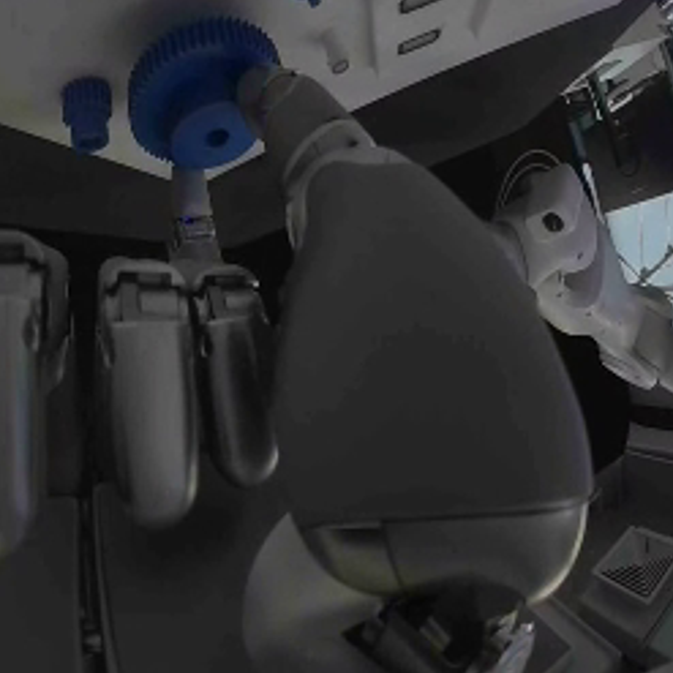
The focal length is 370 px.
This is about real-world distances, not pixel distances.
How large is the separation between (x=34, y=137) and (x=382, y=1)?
0.570 ft

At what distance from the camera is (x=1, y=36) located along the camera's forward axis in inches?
2.58

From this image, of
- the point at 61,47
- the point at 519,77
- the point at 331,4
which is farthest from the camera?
the point at 519,77

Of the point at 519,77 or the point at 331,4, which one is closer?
the point at 331,4

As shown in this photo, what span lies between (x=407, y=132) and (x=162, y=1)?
0.309 meters

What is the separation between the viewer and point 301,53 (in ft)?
0.512

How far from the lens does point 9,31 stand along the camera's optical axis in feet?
0.217

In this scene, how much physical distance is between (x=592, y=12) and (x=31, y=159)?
1.304 feet

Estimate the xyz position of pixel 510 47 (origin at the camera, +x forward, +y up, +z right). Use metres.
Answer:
(0.234, 0.172, 0.147)

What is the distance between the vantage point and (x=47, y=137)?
12.7 cm

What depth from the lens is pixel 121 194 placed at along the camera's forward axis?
23.0 cm

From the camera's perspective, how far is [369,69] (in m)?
0.195

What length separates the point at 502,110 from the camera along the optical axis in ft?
1.355

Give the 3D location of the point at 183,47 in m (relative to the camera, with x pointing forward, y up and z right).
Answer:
(0.099, 0.078, -0.051)

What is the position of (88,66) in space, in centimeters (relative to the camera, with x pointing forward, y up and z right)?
(10.1, 7.9, -9.5)

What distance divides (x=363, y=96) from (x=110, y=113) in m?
0.176

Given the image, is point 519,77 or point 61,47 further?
point 519,77

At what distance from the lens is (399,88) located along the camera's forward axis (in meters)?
0.240

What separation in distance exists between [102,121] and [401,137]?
0.320 m

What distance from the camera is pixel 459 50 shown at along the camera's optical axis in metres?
0.203

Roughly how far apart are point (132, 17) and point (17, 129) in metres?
0.078

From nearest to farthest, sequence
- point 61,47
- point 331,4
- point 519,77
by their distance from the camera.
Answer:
point 61,47 → point 331,4 → point 519,77
